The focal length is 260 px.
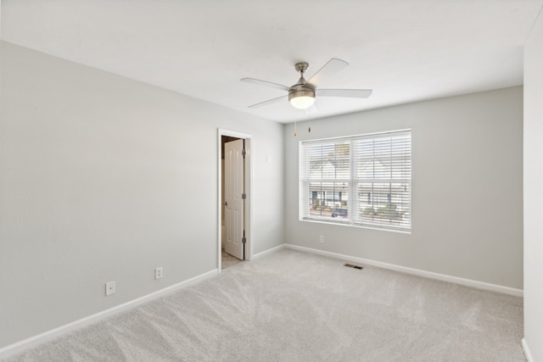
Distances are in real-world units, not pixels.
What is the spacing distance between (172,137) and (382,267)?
3509 millimetres

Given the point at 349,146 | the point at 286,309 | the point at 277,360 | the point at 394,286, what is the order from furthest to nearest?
the point at 349,146
the point at 394,286
the point at 286,309
the point at 277,360

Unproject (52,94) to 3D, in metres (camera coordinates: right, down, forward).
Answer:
(-1.90, -0.75, 2.26)

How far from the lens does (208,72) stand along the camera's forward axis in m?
2.62

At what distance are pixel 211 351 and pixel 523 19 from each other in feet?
10.8

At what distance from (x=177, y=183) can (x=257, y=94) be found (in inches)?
58.6

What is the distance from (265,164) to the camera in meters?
4.64

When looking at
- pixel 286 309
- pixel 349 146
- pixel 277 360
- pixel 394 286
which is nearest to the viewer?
pixel 277 360

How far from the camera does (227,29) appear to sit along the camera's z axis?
1.86 m

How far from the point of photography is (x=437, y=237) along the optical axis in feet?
11.6

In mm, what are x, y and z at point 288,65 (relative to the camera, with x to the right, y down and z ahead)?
(162, -1077, 2434)

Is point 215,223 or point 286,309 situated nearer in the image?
point 286,309

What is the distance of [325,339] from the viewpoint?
2.24 m

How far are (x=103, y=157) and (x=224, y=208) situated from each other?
2822 mm

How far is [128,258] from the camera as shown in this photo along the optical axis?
277cm

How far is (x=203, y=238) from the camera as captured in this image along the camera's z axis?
3.56 meters

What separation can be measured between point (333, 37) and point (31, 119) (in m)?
2.51

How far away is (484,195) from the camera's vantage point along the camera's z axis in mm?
3199

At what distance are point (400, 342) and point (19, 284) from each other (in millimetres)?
3169

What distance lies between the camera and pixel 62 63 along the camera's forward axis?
231 centimetres

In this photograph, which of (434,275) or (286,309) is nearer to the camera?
(286,309)

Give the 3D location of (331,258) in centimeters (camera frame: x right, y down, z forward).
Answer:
(101, 132, 441)

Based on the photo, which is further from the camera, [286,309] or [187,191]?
[187,191]
